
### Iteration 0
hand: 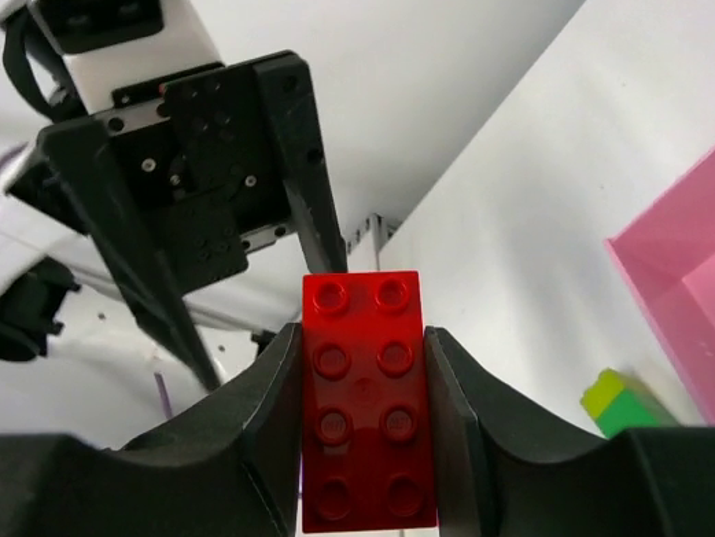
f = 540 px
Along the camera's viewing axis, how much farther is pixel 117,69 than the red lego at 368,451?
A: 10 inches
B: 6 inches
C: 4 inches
C

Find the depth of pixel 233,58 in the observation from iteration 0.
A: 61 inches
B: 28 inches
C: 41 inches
B

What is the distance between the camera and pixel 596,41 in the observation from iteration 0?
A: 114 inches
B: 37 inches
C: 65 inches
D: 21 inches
D


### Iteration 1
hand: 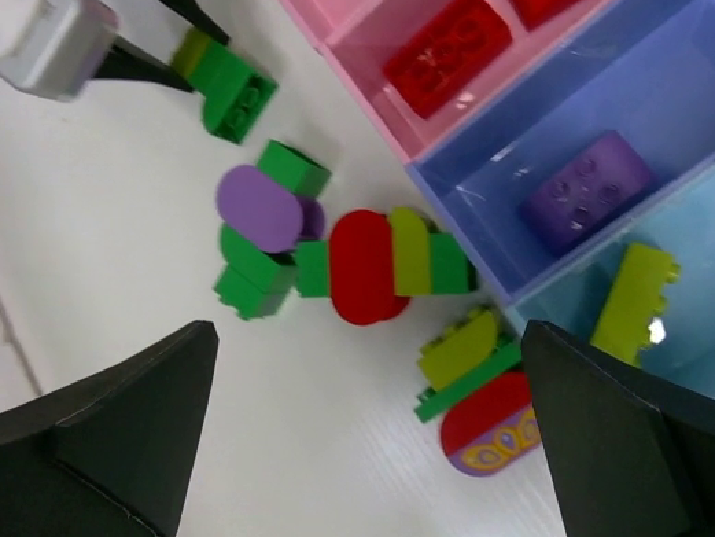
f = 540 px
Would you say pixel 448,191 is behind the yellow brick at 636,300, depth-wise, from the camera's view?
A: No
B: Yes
B

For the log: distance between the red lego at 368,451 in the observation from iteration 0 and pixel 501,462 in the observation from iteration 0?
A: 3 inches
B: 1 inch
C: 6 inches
A

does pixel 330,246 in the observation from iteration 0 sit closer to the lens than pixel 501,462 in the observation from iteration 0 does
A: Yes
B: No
B

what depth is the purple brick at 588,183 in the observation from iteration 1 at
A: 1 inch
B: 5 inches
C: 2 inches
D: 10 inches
D

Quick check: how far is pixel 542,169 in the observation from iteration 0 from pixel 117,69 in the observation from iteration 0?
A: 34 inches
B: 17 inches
B

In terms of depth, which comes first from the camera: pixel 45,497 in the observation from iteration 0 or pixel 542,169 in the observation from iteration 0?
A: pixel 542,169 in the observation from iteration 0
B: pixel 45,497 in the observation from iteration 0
B

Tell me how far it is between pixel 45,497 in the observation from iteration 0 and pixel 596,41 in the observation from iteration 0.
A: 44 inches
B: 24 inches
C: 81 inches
B

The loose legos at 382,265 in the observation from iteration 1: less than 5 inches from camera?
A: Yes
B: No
B

